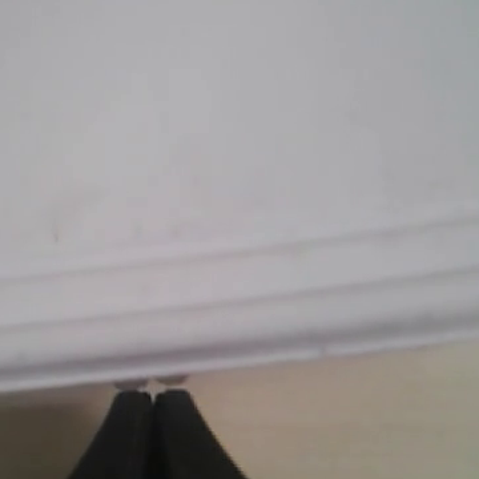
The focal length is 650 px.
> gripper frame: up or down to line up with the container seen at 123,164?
Up.
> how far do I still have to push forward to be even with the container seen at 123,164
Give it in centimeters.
5.6 cm.
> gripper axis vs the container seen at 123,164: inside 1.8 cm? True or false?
False.
